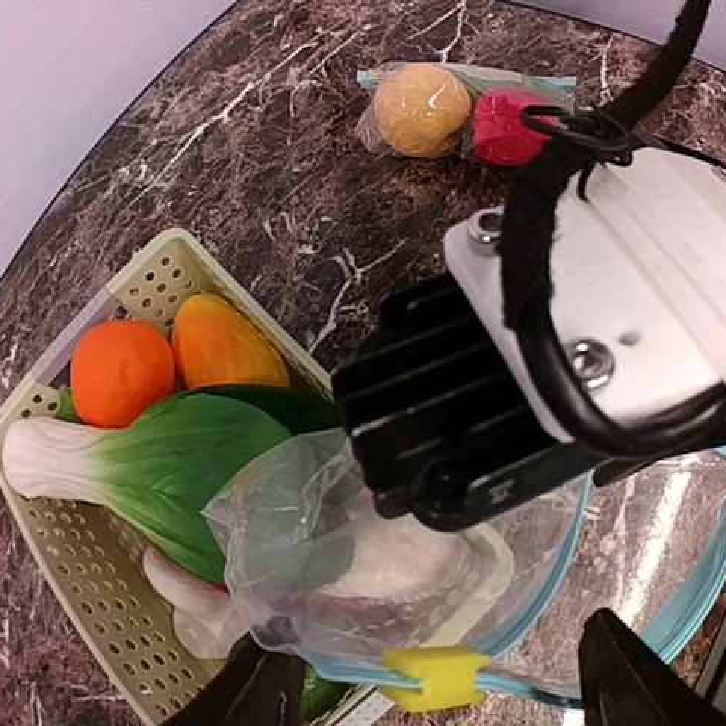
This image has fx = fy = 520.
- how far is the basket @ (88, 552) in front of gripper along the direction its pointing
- Still 5.6 inches.
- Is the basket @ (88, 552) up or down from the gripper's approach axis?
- It's down.
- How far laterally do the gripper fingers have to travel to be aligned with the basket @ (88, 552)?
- My estimate is 9.1 inches left.
